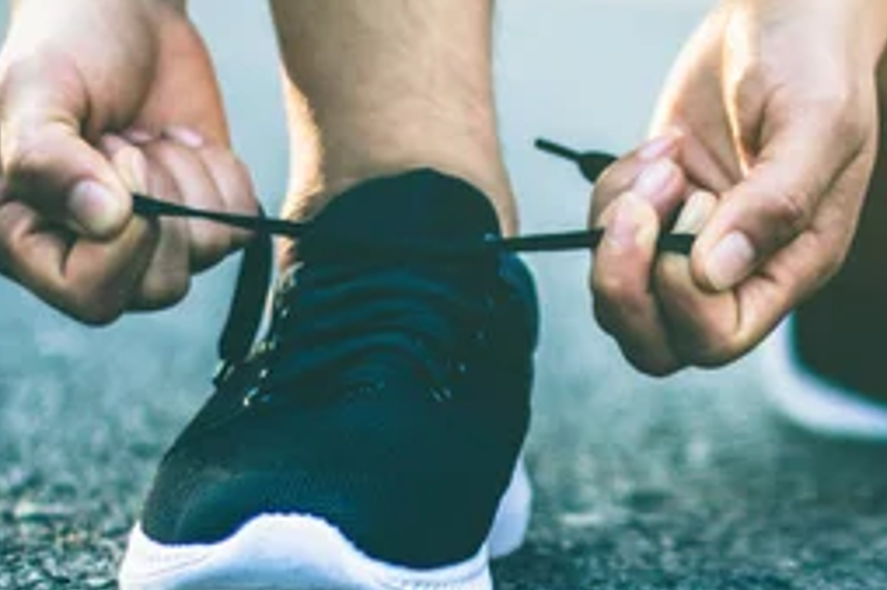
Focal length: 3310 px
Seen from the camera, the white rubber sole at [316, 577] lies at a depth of 34.8 inches.
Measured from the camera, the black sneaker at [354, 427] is 36.1 inches away.
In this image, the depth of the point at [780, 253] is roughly 36.9 inches.
